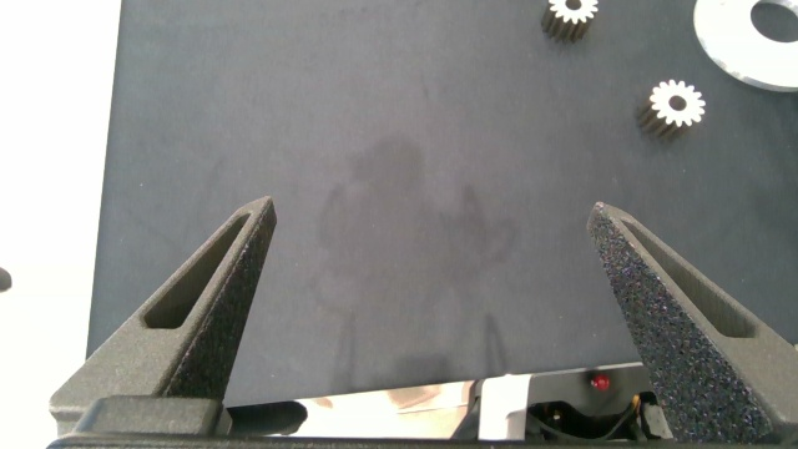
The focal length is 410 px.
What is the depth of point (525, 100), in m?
0.366
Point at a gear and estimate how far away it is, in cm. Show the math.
Position in the image: (566, 23)
Opposite edges: (543, 20), (591, 20)
Apparent span = 591 - 543 = 48 px
Actual span ≈ 4.2 cm
Distance = focal length * actual span / apparent span = 410 * 4.2 / 48 = 35.9 cm
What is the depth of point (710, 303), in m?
0.087
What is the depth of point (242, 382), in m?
0.309
